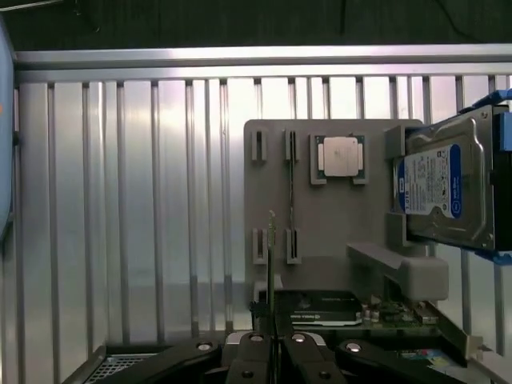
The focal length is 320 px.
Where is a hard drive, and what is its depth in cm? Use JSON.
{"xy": [452, 175], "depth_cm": 25.1}
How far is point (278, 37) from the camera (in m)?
1.219
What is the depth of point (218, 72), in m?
0.365
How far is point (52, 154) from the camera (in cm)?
35.9
